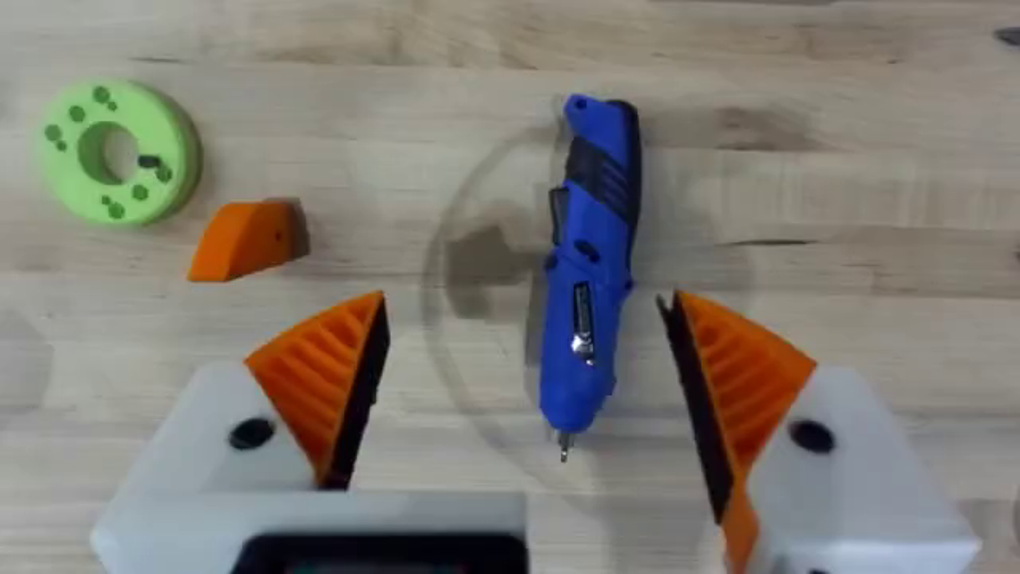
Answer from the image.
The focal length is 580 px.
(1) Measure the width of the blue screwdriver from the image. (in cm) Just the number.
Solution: 5.1
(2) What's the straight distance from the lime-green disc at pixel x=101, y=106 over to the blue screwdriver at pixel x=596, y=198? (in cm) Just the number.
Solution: 30.1
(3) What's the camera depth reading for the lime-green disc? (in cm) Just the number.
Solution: 34.9
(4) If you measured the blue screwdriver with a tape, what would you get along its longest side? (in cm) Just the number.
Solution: 19.8
